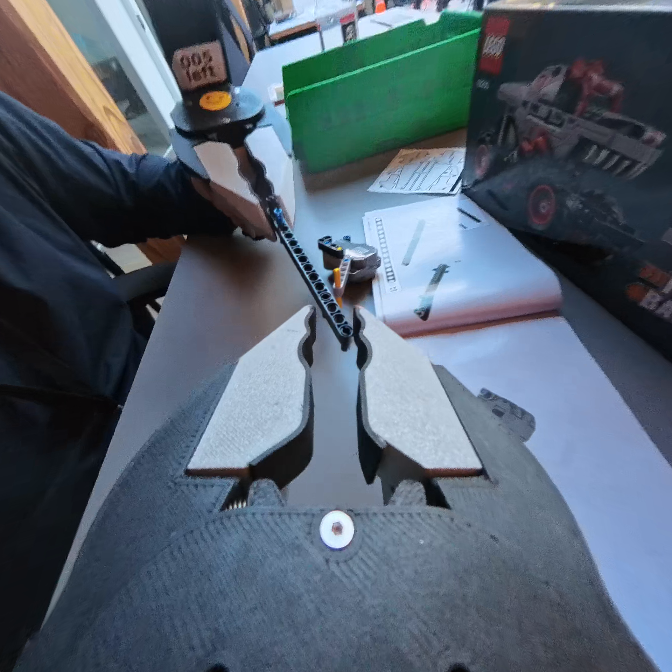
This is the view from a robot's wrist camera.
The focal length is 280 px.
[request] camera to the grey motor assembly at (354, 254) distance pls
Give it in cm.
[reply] Somewhere near 25 cm.
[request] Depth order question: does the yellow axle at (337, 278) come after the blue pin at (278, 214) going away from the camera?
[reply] yes
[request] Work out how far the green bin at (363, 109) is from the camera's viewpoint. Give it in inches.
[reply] 15 in or so.
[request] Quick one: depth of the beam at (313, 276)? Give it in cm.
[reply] The camera is 16 cm from the beam at (313, 276).
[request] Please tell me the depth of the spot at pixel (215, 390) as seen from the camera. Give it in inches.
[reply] The camera is 3 in from the spot at pixel (215, 390).
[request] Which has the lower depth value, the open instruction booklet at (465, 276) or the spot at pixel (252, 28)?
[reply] The open instruction booklet at (465, 276) is nearer.
